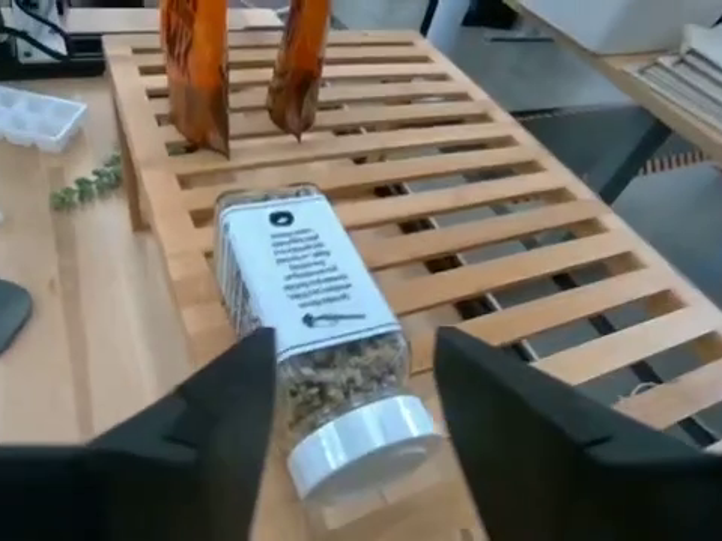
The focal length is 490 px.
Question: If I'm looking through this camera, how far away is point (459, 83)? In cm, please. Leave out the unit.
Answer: 36.6

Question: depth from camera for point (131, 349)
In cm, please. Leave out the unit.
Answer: 34.7

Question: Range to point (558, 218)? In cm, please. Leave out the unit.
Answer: 27.7

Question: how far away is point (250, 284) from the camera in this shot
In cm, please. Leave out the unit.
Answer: 12.7

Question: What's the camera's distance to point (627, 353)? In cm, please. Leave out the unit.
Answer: 22.2

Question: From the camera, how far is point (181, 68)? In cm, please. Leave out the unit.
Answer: 22.9

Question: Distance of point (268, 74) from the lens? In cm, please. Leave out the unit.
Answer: 31.6

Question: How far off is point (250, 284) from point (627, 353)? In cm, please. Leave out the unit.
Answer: 17.5

